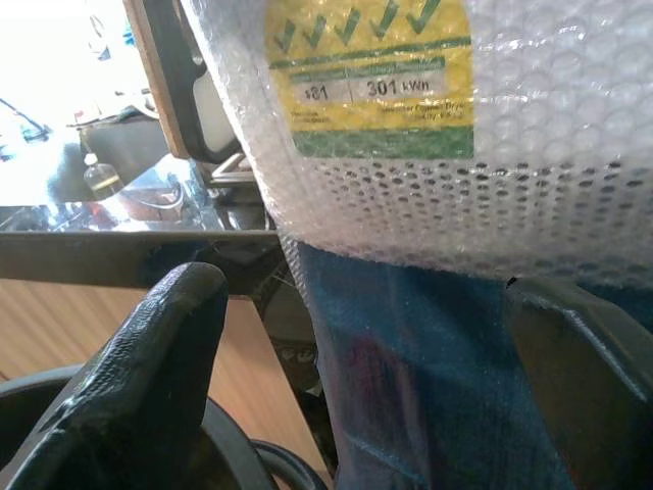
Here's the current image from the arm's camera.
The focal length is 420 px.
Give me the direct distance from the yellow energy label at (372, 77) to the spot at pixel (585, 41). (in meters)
0.066
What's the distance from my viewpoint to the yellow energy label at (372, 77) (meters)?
0.150
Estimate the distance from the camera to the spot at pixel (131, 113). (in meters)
1.030
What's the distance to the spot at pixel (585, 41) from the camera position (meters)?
0.120
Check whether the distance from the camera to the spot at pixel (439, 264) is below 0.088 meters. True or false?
False
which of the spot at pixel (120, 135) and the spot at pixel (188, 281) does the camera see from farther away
spot at pixel (120, 135)
